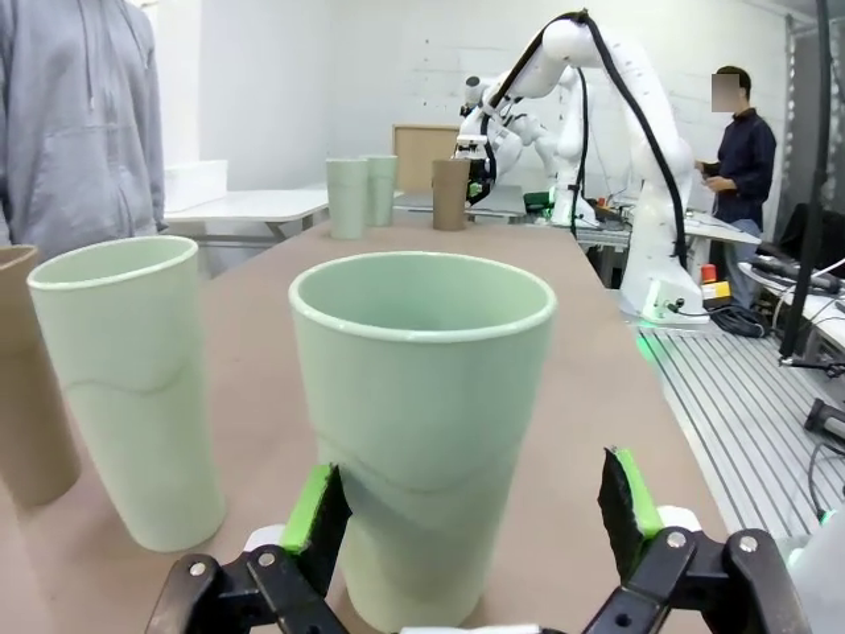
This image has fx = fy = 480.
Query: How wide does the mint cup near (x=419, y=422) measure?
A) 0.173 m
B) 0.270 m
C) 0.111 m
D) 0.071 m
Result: D
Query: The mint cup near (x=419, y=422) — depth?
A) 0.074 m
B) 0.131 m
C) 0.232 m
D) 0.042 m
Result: B
